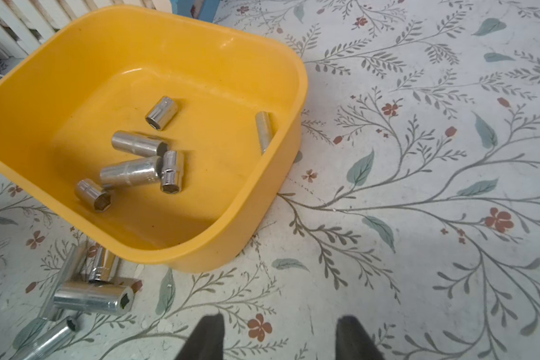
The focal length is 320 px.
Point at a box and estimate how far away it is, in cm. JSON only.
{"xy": [143, 39], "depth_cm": 30.7}
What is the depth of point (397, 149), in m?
0.243
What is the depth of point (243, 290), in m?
0.206
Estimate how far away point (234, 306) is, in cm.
20.2
